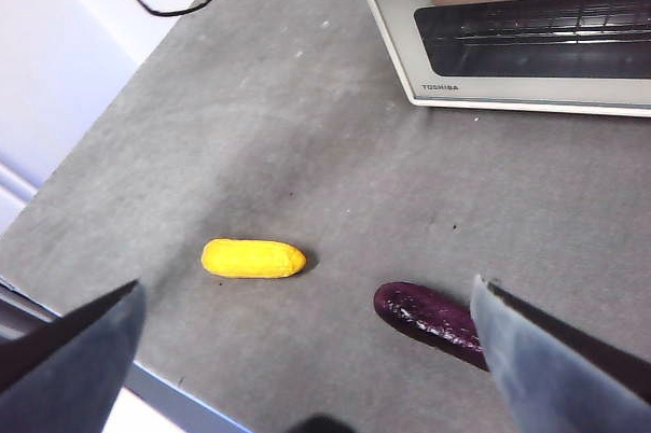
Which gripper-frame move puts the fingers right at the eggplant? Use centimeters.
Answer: 9.7 centimetres to the right, then 17.2 centimetres down, then 22.9 centimetres forward
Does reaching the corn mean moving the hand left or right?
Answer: Left
